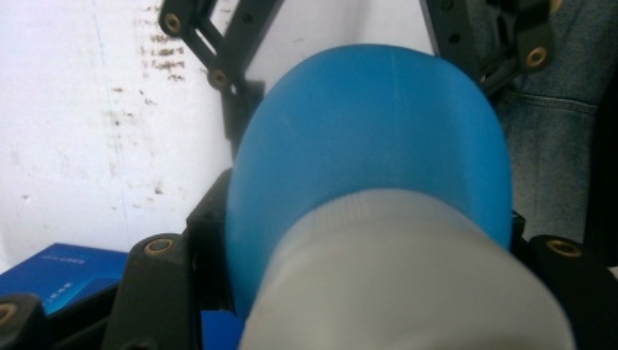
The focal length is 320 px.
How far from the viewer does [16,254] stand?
0.365 metres

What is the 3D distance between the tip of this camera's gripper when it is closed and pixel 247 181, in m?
0.037

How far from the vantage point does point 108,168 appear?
1.039 feet

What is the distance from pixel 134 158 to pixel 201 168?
0.069 m

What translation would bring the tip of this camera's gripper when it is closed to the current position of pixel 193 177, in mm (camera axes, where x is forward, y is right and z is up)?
(198, -124, 4)

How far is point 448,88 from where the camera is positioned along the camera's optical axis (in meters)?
0.086

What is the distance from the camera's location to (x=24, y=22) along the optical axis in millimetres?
278

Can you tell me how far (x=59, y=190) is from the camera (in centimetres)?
33.1

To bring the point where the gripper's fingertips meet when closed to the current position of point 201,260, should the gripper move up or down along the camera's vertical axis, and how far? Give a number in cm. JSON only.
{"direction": "down", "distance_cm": 1.9}

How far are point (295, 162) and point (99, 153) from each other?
1.009 ft

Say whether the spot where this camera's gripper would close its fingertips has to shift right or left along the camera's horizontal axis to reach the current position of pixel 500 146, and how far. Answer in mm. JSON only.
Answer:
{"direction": "right", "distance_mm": 44}

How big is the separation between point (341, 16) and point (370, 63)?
7.54 inches

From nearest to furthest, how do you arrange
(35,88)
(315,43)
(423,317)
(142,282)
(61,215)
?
1. (423,317)
2. (142,282)
3. (315,43)
4. (35,88)
5. (61,215)

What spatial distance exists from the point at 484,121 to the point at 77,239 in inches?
16.24

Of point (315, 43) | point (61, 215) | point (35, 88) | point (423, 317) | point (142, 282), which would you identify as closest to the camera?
point (423, 317)

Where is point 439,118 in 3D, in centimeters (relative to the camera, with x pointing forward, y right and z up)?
(8.3, 3.5, 1.5)

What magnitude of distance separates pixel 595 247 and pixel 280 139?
505 millimetres

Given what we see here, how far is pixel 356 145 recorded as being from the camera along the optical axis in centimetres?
8.1

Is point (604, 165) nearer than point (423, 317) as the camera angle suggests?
No

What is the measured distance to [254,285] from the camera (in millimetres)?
87

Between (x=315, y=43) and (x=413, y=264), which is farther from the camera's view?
(x=315, y=43)

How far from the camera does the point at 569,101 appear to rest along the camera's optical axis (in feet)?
1.163

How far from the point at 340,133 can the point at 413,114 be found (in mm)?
20

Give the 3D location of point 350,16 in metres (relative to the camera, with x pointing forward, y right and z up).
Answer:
(0.251, 0.034, 0.126)

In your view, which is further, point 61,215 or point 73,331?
point 61,215

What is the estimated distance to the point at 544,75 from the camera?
36.2 cm

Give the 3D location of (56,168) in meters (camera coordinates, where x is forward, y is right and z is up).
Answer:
(0.323, -0.260, 0.006)
